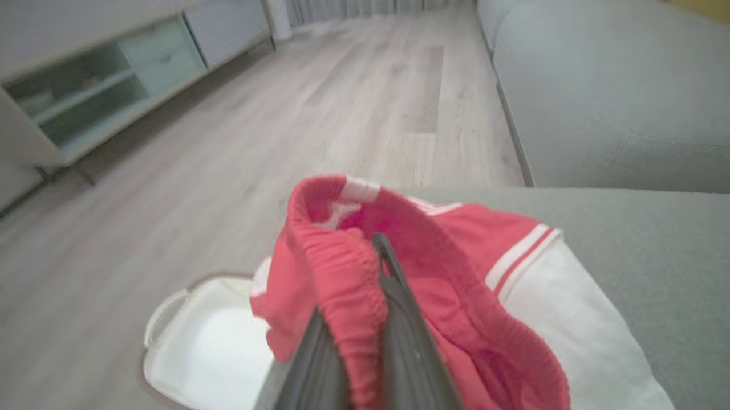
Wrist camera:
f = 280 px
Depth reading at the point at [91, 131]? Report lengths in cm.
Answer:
127cm
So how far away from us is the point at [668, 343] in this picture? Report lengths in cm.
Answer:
18cm
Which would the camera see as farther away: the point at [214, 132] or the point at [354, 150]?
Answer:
the point at [214, 132]
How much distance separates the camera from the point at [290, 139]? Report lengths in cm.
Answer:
128cm
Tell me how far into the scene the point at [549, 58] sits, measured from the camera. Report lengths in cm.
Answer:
70cm
